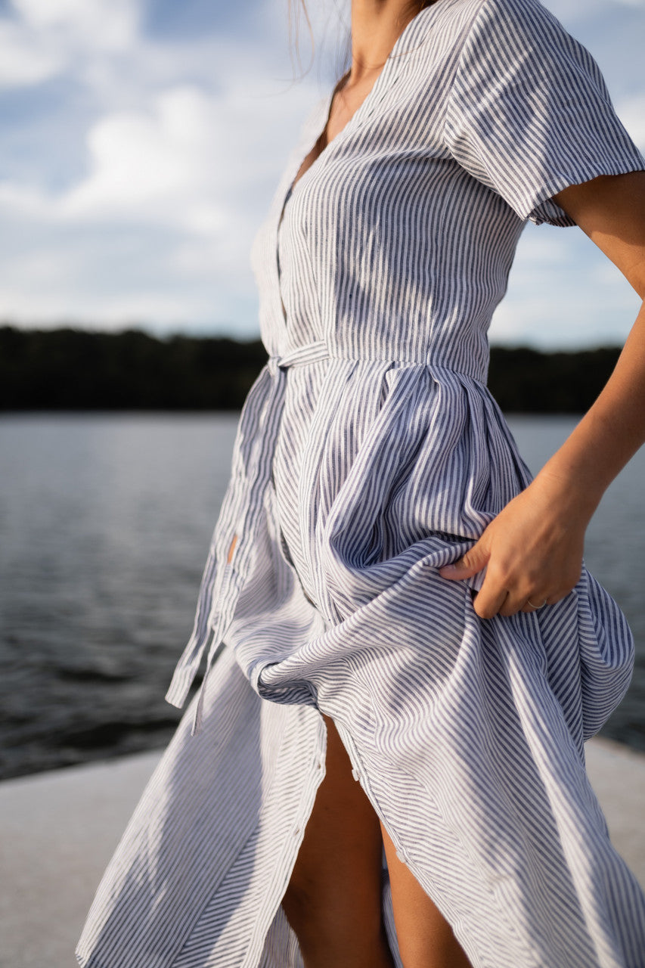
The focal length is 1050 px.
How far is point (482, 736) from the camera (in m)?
0.83
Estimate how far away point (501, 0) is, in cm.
86.5
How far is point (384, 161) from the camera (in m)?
0.91
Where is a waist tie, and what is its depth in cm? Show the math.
Position in the image: (238, 519)
Edge pixels: (195, 731), (296, 348)
Size in the image = √((296 - 195)² + (731 - 348)²) = 396 px
Physical size ≈ 41.0 cm
Depth = focal length · physical size / size in the image = 1050 · 41.0 / 396 = 108.7 cm
